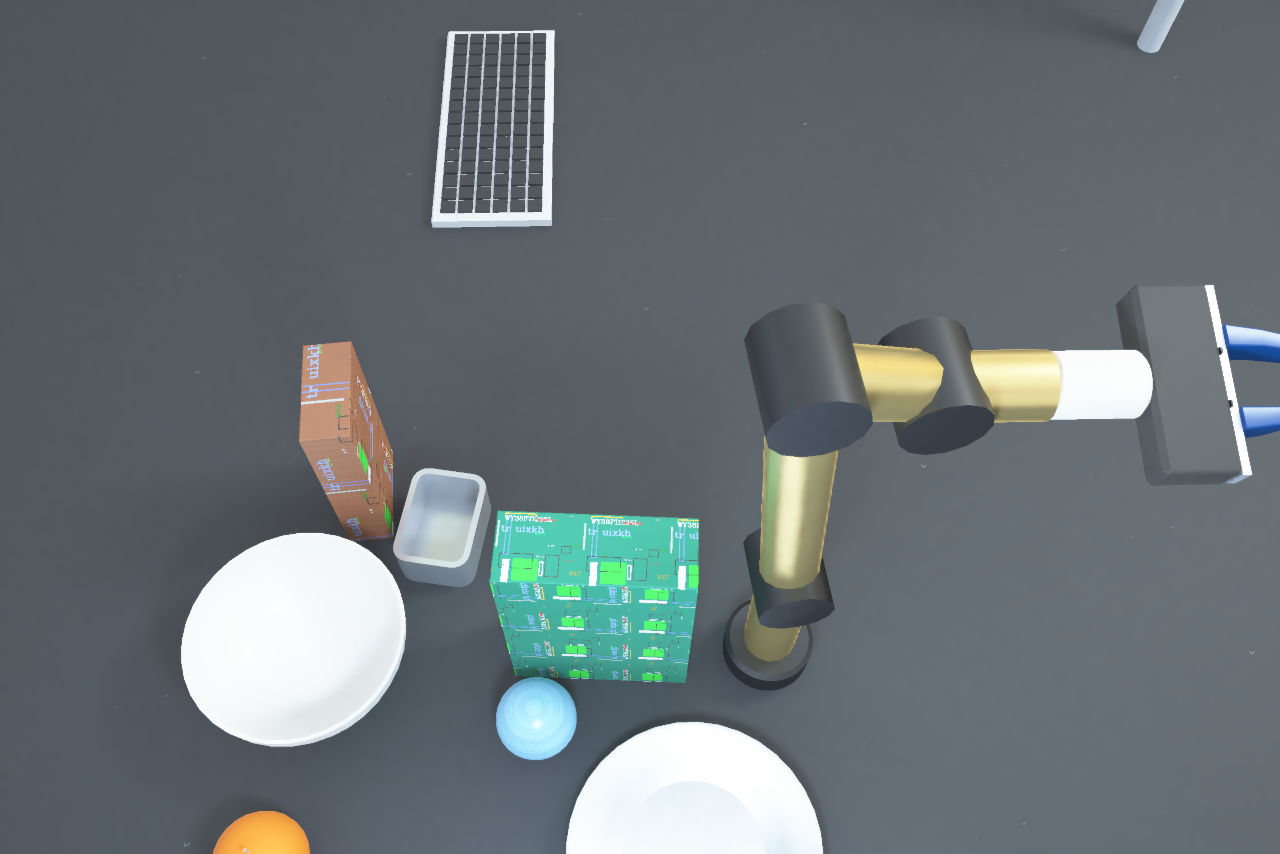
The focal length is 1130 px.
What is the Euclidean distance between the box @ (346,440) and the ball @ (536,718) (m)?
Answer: around 0.268 m
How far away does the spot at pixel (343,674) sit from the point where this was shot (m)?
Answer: around 0.980 m
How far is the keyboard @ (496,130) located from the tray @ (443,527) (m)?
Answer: around 0.497 m
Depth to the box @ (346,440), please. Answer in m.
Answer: around 0.891 m
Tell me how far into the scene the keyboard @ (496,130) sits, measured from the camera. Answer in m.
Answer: around 1.294 m
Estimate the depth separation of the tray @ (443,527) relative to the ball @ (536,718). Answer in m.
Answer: around 0.153 m
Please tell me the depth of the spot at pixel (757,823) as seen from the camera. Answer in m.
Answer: around 0.920 m
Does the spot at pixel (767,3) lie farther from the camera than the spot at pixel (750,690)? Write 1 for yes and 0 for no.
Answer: 1
